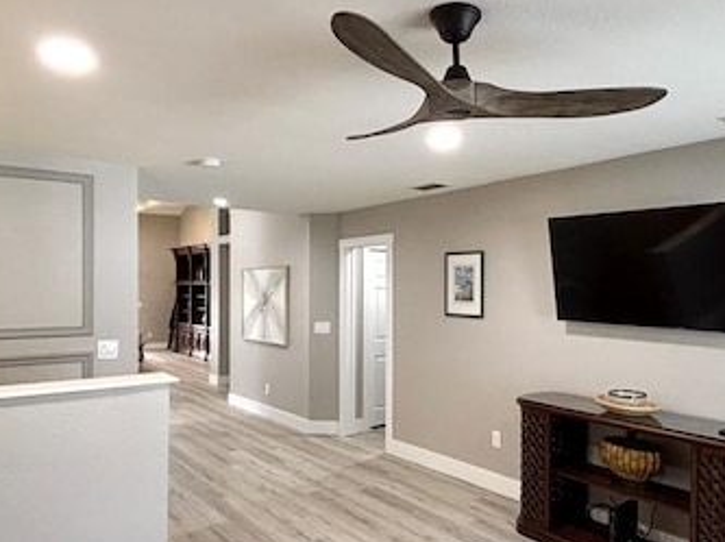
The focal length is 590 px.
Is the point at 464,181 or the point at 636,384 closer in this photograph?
the point at 636,384

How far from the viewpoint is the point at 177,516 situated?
13.0 feet

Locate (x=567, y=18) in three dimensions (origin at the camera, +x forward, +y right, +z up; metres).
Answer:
(1.74, 0.61, 0.74)

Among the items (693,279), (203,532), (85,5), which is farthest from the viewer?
(203,532)

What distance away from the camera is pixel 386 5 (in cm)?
167

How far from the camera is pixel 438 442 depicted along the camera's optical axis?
16.0ft

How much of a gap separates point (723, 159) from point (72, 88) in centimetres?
312

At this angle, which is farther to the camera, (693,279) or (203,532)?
(203,532)

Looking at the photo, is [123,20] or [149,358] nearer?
[123,20]

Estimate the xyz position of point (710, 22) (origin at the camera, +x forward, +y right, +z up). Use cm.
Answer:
(174, 105, 74)

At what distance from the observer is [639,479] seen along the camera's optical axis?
305 centimetres

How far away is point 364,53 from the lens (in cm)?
142

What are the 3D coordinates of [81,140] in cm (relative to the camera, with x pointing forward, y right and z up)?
(327, -147, 68)

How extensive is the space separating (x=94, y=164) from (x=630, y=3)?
324 centimetres

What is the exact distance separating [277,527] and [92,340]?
1646 mm

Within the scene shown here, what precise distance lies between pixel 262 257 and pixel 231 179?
276 centimetres

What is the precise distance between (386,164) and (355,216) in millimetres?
2211

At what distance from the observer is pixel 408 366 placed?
5221mm

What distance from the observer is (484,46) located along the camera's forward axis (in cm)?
194

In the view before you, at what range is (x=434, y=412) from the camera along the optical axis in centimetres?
491

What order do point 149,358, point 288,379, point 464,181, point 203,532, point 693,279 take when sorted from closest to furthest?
point 693,279
point 203,532
point 464,181
point 288,379
point 149,358

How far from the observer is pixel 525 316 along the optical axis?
13.6 ft

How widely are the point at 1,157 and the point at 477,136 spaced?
2677 millimetres
